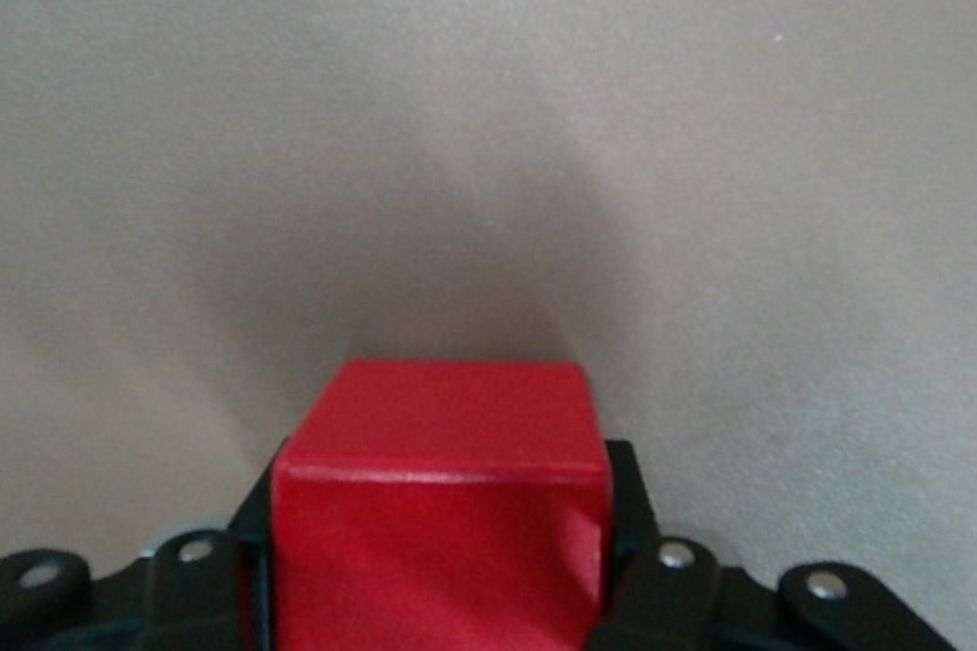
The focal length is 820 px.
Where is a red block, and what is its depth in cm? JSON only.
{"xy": [444, 492], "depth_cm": 11.4}
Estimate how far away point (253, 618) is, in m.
0.12
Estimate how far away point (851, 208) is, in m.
0.16
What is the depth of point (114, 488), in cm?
17.6
